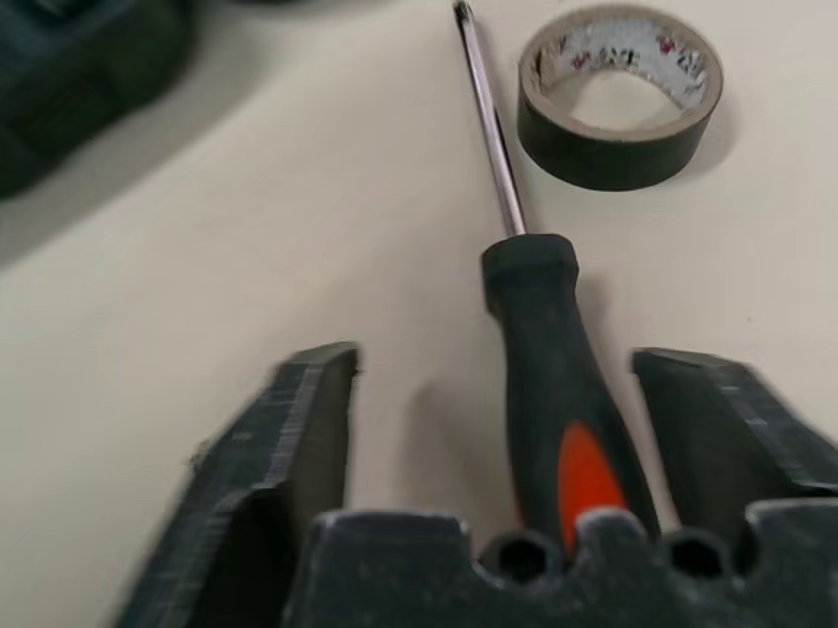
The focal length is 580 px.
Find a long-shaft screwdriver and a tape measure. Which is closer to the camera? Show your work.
Long-shaft screwdriver: pixel (573, 457), depth ~ 9.6 cm
Tape measure: pixel (642, 42), depth ~ 15.5 cm
Comparison: 9.6 < 15.5
Closer to the camera: long-shaft screwdriver
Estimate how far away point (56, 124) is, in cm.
15.1
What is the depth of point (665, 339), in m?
0.127
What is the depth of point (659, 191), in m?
0.146
